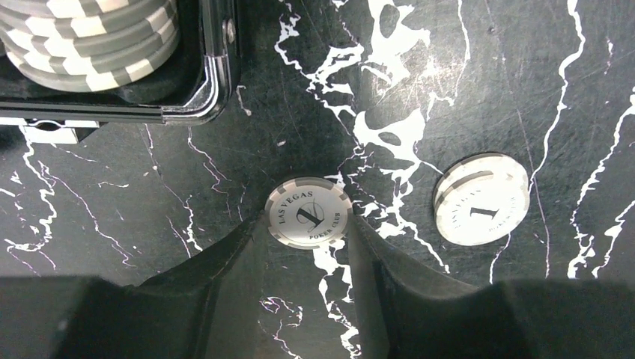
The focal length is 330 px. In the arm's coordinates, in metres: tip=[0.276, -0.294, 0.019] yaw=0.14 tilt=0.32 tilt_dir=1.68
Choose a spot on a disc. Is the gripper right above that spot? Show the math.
Disc: pixel (309, 206)
Spot straight below the gripper: (306, 220)
Offset right in the picture ≈ 0.000 m
Offset up in the picture ≈ 0.010 m
Picture right, in the arm's axes = (cos(yaw), sin(yaw)) = (cos(0.14), sin(0.14)) = (0.990, 0.140)
Picture up, in the arm's axes = (-sin(yaw), cos(yaw)) = (-0.140, 0.990)
Move = offset right × picture right + offset up × picture up = 0.000 × (0.990, 0.140) + 0.010 × (-0.140, 0.990) = (-0.001, 0.010) m
New position = tip + move = (0.276, -0.294) + (-0.001, 0.010) = (0.275, -0.284) m
Distance to move = √((-0.001)² + 0.010²) = 0.010 m
Lined up (within 0.02 m)? 0.010 < 0.02, so yes
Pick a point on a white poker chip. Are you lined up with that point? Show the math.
White poker chip: pixel (496, 162)
Spot straight below the gripper: (306, 220)
Offset right in the picture ≈ 0.077 m
Offset up in the picture ≈ 0.032 m
Picture right, in the arm's axes = (cos(yaw), sin(yaw)) = (cos(0.14), sin(0.14)) = (0.990, 0.140)
Picture up, in the arm's axes = (-sin(yaw), cos(yaw)) = (-0.140, 0.990)
Move = offset right × picture right + offset up × picture up = 0.077 × (0.990, 0.140) + 0.032 × (-0.140, 0.990) = (0.072, 0.042) m
New position = tip + move = (0.276, -0.294) + (0.072, 0.042) = (0.348, -0.252) m
Distance to move = √(0.072² + 0.042²) = 0.083 m
Lined up (within 0.02 m)? 0.083 ≥ 0.02, so no
